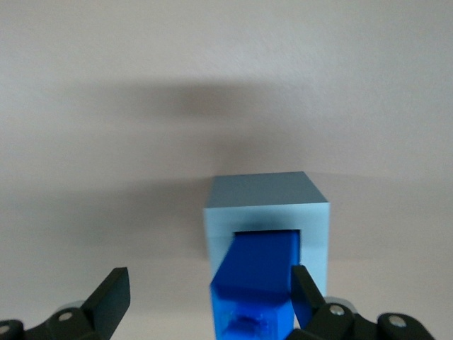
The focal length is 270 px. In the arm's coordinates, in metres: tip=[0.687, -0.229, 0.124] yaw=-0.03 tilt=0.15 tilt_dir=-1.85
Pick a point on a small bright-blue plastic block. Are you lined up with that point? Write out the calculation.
Small bright-blue plastic block: at (250, 285)
Going straight down, the gripper lands at: (219, 221)
Error right in the picture ≈ 0.021 m
Error up in the picture ≈ -0.010 m
Picture right, in the arm's axes = (cos(yaw), sin(yaw)) = (cos(-0.03), sin(-0.03)) = (1.000, -0.030)
Picture up, in the arm's axes = (-sin(yaw), cos(yaw)) = (0.030, 1.000)
Move = error right * picture right + error up * picture up = 0.021 * (1.000, -0.030) + (-0.010) * (0.030, 1.000) = (0.021, -0.011) m
New position = tip + move = (0.687, -0.229) + (0.021, -0.011) = (0.708, -0.240) m
Length of the move = sqrt(0.021^2 + (-0.011)^2) = 0.024 m
Lined up (within 0.02 m)? 0.024 >= 0.02, so no
